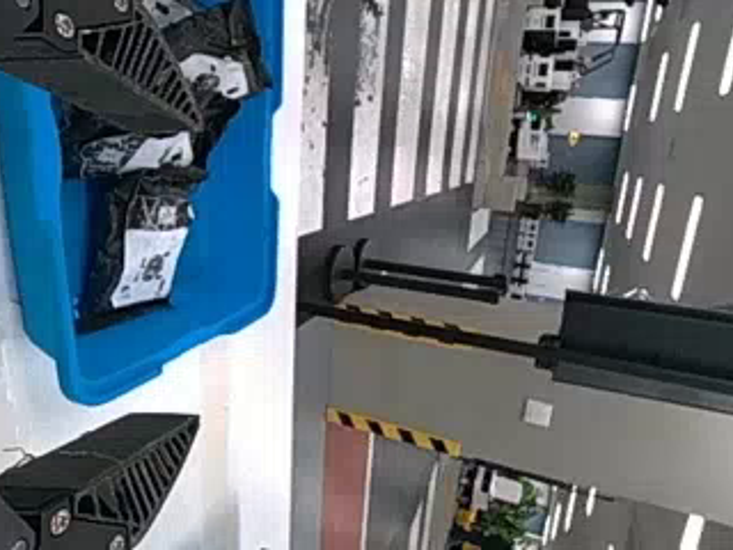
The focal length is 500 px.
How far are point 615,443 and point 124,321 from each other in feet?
8.345

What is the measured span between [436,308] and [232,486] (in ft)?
7.400

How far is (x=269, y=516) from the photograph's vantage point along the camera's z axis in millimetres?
743

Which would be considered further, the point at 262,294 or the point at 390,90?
the point at 390,90

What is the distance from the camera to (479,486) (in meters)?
10.060

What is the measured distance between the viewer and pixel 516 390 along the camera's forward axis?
2.500m

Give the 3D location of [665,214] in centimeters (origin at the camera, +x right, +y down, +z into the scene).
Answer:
(434.6, -88.5, 703.7)

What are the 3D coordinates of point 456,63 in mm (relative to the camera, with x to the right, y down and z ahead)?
(833, -1952, 4515)

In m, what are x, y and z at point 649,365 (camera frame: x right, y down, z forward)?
(0.899, 0.288, 1.541)

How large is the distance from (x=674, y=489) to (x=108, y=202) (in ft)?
9.111

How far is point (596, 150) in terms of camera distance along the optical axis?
469.58 inches

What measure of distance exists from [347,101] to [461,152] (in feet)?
10.473

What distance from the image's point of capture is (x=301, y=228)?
2.310 m

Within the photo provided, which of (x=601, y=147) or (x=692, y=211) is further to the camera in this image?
(x=601, y=147)

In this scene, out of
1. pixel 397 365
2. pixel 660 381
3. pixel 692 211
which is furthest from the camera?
pixel 692 211

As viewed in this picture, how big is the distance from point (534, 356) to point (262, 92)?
4.709 ft

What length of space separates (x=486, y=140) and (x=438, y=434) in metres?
5.177

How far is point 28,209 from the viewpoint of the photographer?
0.966 feet

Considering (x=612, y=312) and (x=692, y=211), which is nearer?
(x=612, y=312)

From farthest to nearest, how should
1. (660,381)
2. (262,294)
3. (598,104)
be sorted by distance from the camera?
(598,104) → (660,381) → (262,294)

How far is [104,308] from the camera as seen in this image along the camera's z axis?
0.380 meters

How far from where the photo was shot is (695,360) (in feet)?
5.019

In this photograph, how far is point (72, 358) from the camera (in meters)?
0.306
